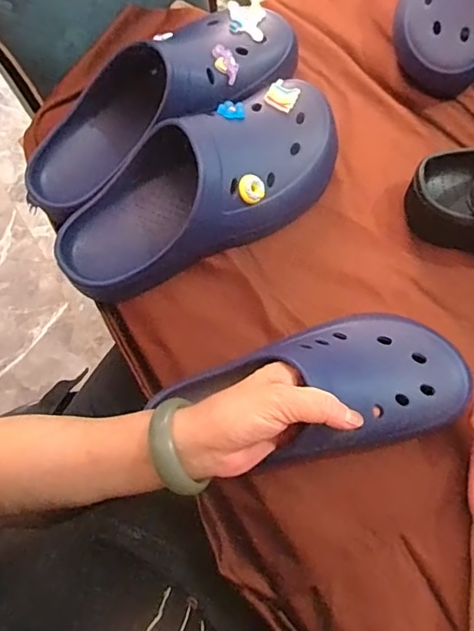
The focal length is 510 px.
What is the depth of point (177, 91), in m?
0.443
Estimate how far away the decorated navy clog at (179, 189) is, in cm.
45.9
